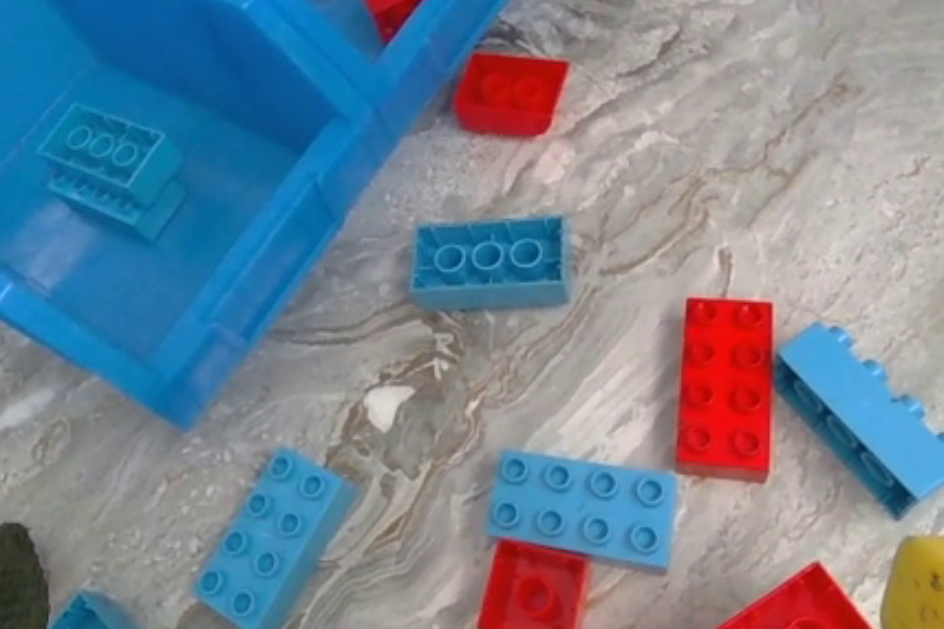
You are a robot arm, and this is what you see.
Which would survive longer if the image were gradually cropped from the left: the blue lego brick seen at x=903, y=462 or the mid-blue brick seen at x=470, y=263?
the blue lego brick
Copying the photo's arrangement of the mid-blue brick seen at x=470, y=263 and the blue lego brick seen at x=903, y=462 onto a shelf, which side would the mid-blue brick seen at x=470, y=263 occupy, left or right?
left
